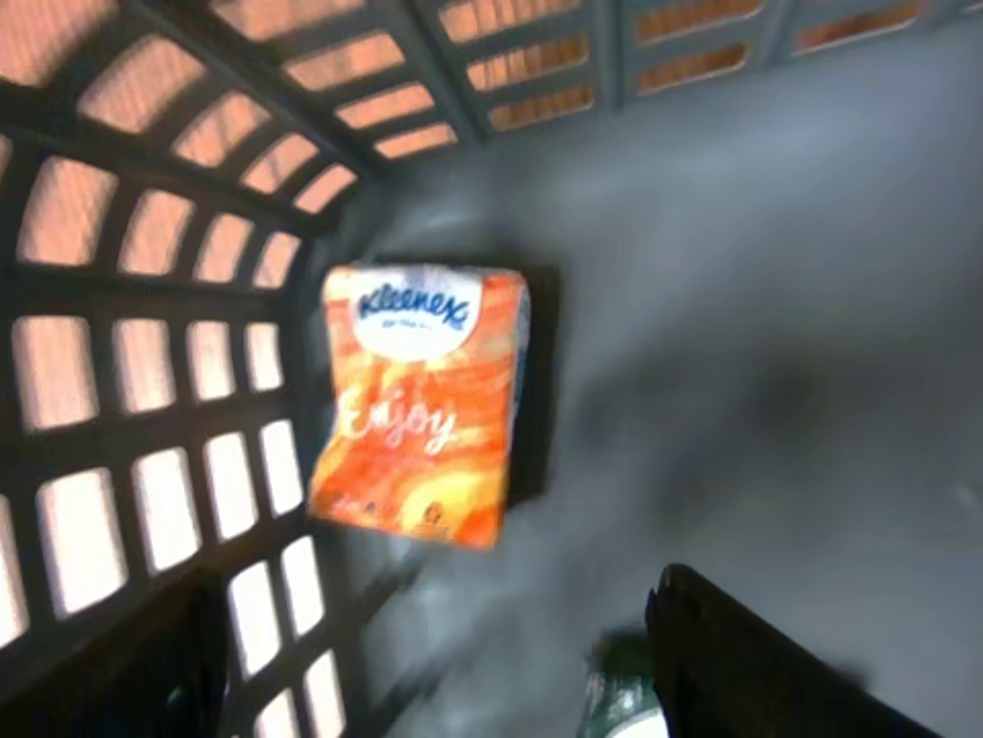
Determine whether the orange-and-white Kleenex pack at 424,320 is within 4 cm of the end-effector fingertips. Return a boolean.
false
